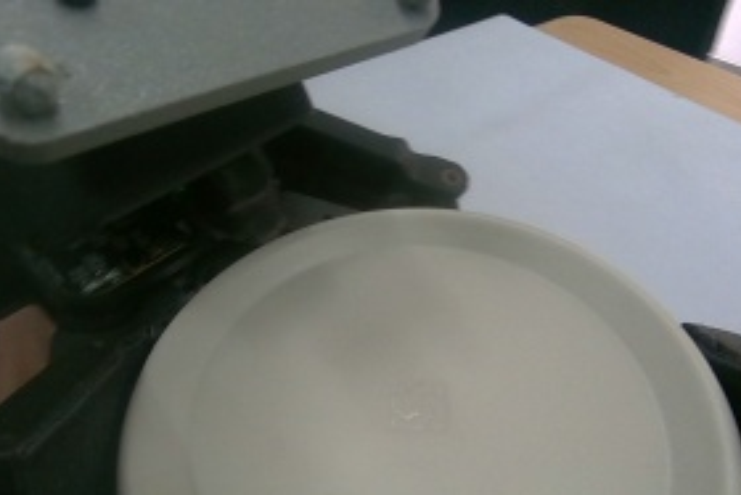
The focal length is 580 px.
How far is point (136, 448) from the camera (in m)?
0.07
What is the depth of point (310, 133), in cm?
12.3
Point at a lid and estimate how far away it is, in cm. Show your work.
Position in the image: (432, 451)
Endpoints: (128, 422), (731, 422)
Size in the image = 731 − 128 = 603 px
Actual size ≈ 7.5 cm
Depth = focal length × actual size / size in the image = 580 × 7.5 / 603 = 7.2 cm
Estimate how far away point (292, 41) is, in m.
0.07
